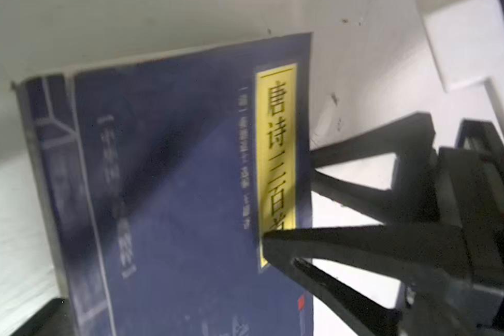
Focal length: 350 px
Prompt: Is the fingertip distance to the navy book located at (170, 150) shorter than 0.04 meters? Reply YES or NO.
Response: NO

